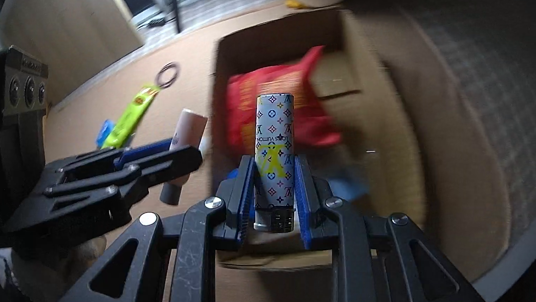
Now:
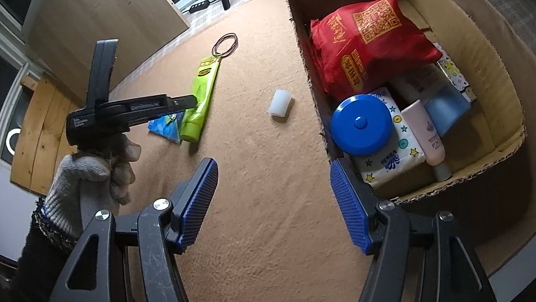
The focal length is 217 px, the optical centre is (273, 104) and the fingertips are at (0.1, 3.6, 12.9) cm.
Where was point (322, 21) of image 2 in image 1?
[240, 81]
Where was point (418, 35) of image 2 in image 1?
[319, 118]
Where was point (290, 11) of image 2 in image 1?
[216, 64]
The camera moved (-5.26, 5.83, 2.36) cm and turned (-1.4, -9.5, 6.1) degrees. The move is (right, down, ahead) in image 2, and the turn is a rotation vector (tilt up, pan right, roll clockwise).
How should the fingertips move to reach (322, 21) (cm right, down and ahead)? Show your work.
Same point in image 1: (240, 81)
Lens distortion: too large to triangulate
Estimated depth ≈ 21.7 cm
Right of the camera ≈ 5.3 cm
Down from the camera ≈ -8.8 cm
From the fingertips = (right, down, depth) - fingertips = (5.3, -8.8, 21.7) - (0.1, 3.6, 12.9) = (5.2, -12.4, 8.8) cm
Would the fingertips close on that exact spot? no
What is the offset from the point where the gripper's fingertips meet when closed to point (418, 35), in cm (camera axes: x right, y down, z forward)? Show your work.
Same point in image 1: (319, 118)
Lens distortion: too large to triangulate
Estimated depth ≈ 14.0 cm
Right of the camera ≈ 11.7 cm
Down from the camera ≈ -5.5 cm
From the fingertips = (right, down, depth) - fingertips = (11.7, -5.5, 14.0) - (0.1, 3.6, 12.9) = (11.6, -9.1, 1.1) cm
Would the fingertips close on that exact spot? no
